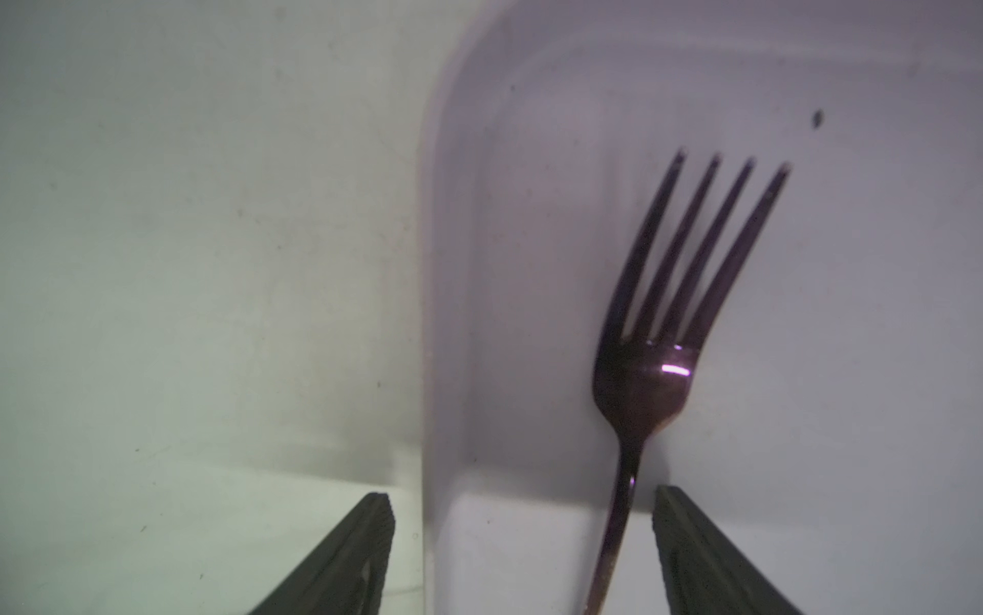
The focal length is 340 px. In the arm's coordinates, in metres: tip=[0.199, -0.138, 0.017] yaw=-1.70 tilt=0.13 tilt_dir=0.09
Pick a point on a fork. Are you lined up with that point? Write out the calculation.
Fork: pixel (644, 366)
Going straight down, the gripper lands at: (501, 501)
Offset right in the image ≈ 0.033 m
Offset up in the image ≈ 0.042 m
Image right, in the arm's axes = (cos(yaw), sin(yaw)) = (cos(-1.70), sin(-1.70)) = (-0.129, -0.992)
Image up, in the arm's axes = (-sin(yaw), cos(yaw)) = (0.992, -0.129)
Move = offset right · image right + offset up · image up = 0.033 · (-0.129, -0.992) + 0.042 · (0.992, -0.129) = (0.037, -0.038) m
New position = tip + move = (0.199, -0.138) + (0.037, -0.038) = (0.236, -0.176) m
Length of the move = √(0.037² + (-0.038)²) = 0.053 m
Lined up (within 0.02 m)? 0.053 ≥ 0.02, so no
